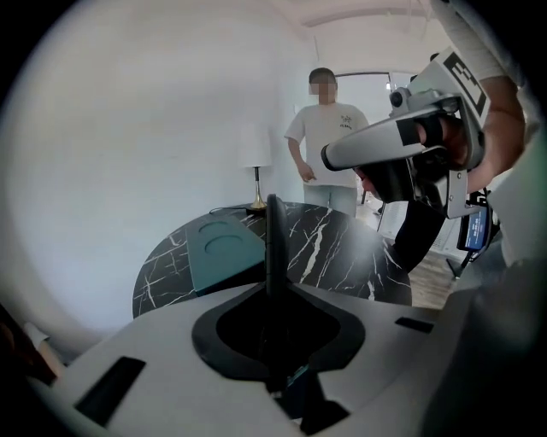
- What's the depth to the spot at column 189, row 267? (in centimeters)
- 28.3cm
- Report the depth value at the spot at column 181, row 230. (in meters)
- 0.471m
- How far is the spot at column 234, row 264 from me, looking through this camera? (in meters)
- 0.206m
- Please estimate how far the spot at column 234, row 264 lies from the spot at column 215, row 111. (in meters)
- 0.711m
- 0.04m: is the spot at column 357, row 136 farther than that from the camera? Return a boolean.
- true
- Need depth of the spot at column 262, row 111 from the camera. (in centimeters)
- 70.3cm
